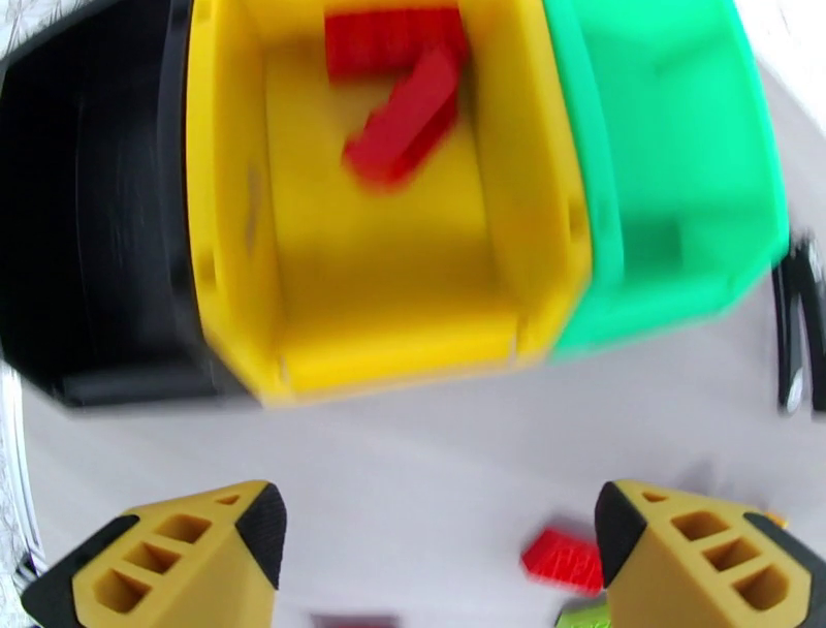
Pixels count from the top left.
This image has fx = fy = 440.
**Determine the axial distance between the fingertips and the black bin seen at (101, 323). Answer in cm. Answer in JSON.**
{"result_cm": 10}

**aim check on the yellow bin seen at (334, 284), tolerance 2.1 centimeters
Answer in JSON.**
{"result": false}

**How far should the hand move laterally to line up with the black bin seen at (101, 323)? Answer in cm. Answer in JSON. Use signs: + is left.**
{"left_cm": 17}

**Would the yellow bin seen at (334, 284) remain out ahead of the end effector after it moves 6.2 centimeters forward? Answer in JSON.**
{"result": true}

